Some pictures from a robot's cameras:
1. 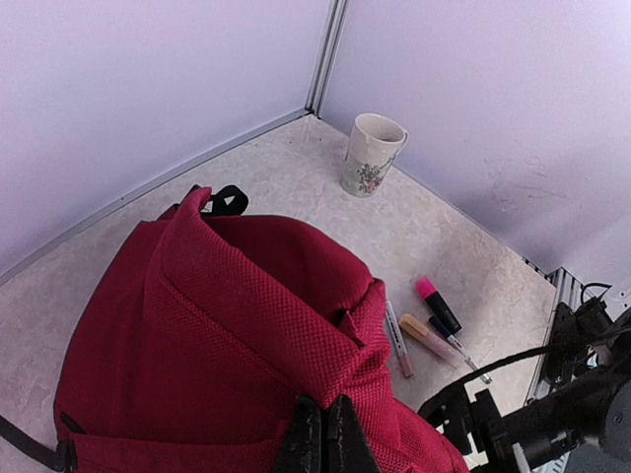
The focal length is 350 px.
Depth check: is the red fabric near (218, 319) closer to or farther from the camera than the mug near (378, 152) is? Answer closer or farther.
closer
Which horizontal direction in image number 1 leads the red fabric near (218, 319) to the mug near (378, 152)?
right
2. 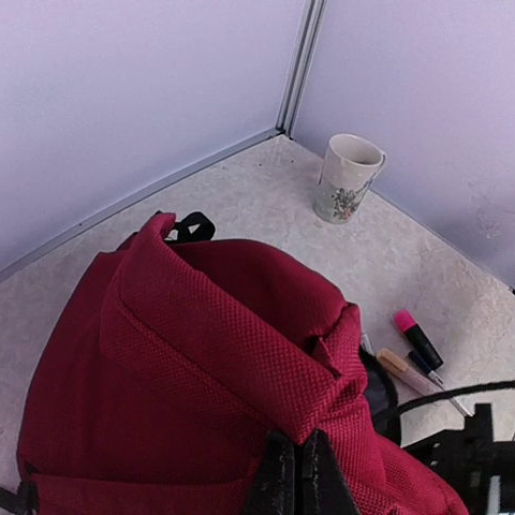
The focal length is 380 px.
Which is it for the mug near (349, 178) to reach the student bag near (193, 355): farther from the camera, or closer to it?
closer
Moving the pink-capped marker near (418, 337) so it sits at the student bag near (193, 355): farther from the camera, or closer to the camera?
closer
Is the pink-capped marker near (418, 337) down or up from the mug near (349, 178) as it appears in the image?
down
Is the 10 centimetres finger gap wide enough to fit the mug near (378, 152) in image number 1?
yes
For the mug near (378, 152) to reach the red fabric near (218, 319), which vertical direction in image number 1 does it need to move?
down
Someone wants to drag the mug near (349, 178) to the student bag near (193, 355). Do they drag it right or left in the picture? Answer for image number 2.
left
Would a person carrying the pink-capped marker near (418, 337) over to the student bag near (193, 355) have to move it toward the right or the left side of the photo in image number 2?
left
